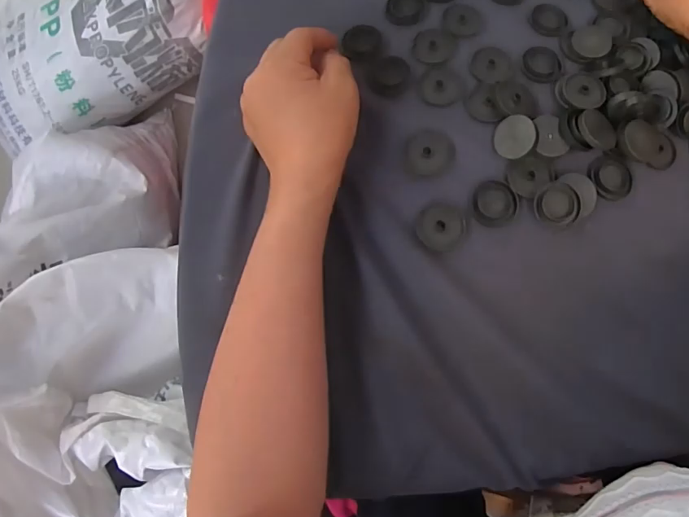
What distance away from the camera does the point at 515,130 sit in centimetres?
32.9

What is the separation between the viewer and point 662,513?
0.209m

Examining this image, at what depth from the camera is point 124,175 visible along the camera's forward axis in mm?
720

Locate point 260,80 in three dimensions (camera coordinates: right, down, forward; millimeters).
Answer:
(-61, -113, 311)

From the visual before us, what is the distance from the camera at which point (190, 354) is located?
0.351 metres

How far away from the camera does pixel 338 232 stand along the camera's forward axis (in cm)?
34.4

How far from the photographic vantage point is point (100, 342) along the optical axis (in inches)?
20.49

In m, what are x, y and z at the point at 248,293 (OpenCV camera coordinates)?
(-0.059, 0.020, 0.300)

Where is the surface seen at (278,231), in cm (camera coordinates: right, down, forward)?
(-4.1, -1.6, 30.4)

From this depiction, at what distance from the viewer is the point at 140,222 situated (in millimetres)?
711

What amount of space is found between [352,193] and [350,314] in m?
0.083

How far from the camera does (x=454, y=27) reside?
1.214 ft

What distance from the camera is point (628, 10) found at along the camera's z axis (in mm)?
350

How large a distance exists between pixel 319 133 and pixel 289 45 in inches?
2.66
